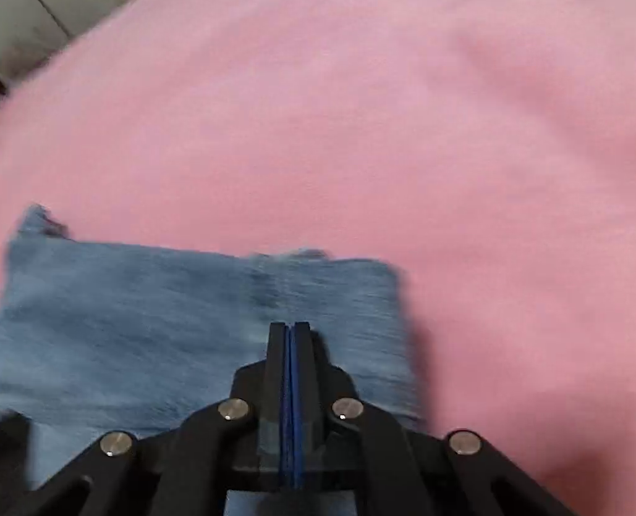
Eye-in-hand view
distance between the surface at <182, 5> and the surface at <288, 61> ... 18.9 inches
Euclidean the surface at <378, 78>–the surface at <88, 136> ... 15.5 inches
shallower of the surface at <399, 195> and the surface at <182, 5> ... the surface at <399, 195>
